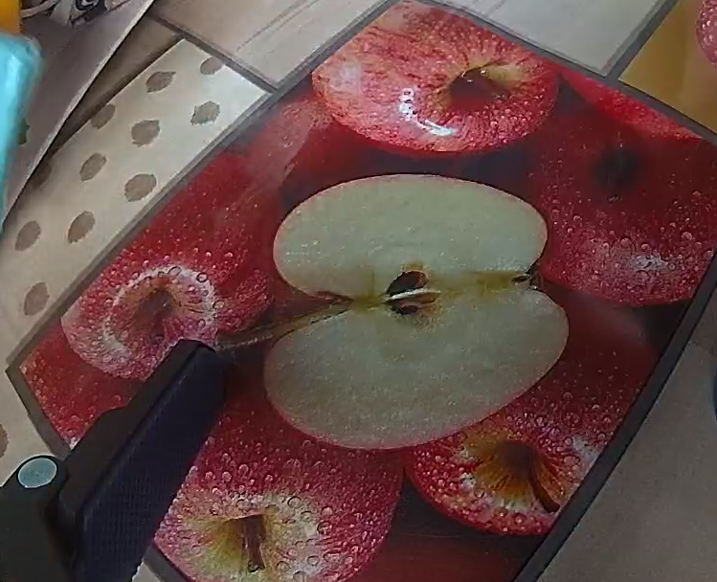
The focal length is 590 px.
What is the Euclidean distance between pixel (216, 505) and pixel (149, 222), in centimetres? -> 7.2cm or so.
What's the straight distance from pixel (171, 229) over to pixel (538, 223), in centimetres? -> The distance is about 8.9cm.
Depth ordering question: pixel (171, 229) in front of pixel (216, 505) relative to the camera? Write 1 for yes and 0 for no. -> 0
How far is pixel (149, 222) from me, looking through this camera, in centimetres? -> 14.6cm.
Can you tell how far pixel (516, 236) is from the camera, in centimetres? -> 12.6cm.
